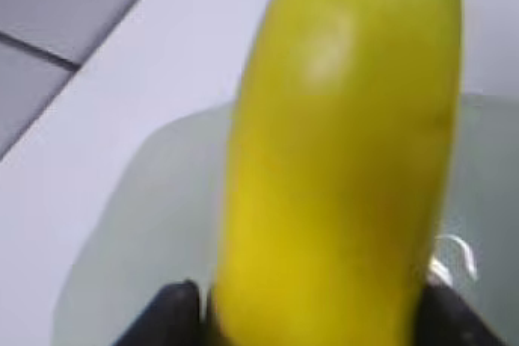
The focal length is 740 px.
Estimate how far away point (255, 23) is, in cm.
33.0
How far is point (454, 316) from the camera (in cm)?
10.4
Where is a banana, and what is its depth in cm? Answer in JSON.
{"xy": [341, 138], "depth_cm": 9.0}
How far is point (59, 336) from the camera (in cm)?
27.6
